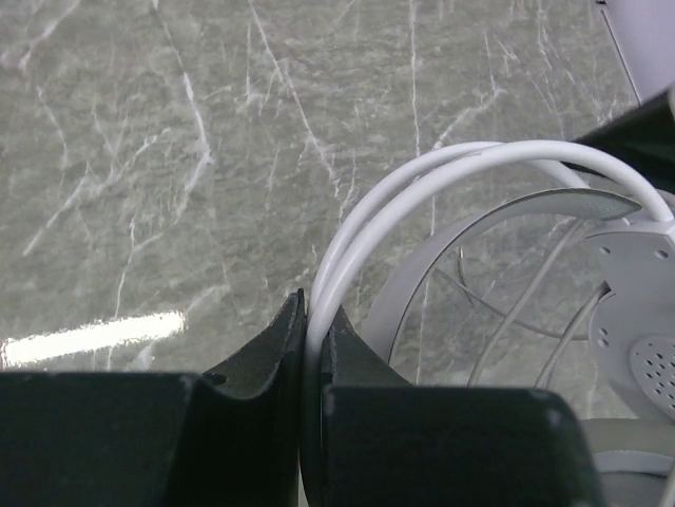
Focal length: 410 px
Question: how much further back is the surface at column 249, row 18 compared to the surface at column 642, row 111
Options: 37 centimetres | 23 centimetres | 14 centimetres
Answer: 23 centimetres

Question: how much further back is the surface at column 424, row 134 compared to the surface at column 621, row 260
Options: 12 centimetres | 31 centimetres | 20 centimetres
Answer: 31 centimetres

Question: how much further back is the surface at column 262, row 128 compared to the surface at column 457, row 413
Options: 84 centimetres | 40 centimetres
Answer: 40 centimetres

